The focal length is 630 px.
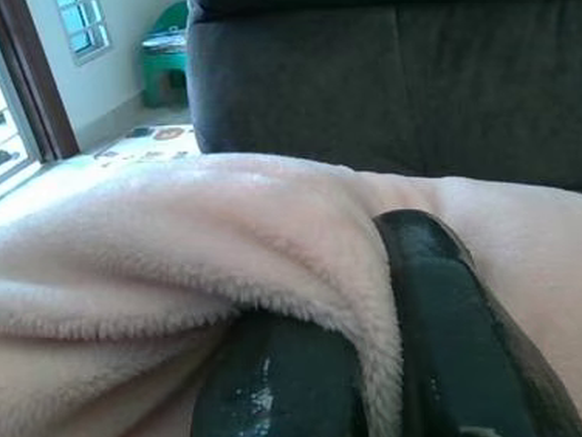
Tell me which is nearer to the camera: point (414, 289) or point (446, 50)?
point (414, 289)

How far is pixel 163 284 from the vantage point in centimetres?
6.8

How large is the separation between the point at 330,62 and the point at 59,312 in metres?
0.679

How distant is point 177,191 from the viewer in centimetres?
7.4

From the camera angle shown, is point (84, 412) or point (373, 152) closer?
point (84, 412)

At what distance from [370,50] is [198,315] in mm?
674

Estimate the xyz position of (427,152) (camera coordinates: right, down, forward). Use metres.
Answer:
(0.146, -0.071, 0.688)

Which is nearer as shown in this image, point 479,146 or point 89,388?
point 89,388

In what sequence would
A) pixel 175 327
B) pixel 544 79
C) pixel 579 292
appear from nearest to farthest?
pixel 175 327 → pixel 579 292 → pixel 544 79

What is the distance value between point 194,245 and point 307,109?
670 millimetres

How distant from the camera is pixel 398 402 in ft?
0.201

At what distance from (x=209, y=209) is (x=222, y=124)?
2.404 feet

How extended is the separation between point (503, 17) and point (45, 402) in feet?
2.236

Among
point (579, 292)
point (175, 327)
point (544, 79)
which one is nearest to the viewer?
point (175, 327)

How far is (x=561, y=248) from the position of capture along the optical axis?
0.094m

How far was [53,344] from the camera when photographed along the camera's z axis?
2.72 inches

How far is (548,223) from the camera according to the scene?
100 millimetres

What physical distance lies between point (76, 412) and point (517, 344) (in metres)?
0.049

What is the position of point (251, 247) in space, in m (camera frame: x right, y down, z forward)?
(-0.004, 0.003, 0.068)

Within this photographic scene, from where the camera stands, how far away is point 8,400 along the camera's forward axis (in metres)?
0.068

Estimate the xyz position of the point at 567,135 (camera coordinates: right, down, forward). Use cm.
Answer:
(27.6, -8.2, 64.5)

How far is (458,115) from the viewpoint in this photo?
673mm

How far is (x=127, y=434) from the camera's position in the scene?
0.241 ft
